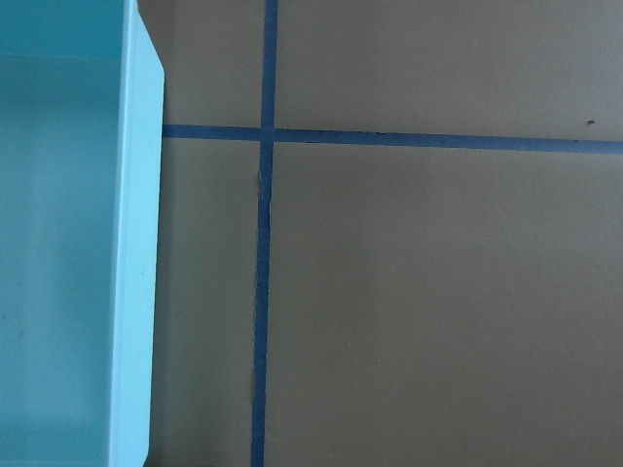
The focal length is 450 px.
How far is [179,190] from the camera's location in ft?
1.134

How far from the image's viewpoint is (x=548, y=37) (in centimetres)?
36.5

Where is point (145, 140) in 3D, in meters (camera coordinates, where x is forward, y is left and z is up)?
(0.279, 0.104, 0.057)

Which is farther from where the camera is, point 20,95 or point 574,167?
point 574,167

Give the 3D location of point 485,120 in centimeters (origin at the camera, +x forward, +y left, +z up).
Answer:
(36.1, -13.8, 9.0)

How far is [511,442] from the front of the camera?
0.355 m

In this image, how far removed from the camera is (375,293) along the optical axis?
1.156 feet

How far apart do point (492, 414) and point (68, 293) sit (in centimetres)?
33.9

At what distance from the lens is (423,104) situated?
358 millimetres

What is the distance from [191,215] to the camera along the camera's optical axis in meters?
0.346

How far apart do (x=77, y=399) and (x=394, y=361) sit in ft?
0.790

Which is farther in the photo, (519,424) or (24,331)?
(519,424)

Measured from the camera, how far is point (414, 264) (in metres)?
0.355

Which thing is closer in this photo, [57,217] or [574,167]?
[57,217]

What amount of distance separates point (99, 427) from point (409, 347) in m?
0.241

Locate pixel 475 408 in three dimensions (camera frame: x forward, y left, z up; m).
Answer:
(0.354, -0.128, -0.139)

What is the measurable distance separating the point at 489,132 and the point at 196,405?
1.026ft

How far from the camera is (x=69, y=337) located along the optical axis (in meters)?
0.335

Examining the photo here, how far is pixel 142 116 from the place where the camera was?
0.884 feet

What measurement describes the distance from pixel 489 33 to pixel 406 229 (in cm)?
17.2

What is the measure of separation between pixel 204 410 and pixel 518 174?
307mm
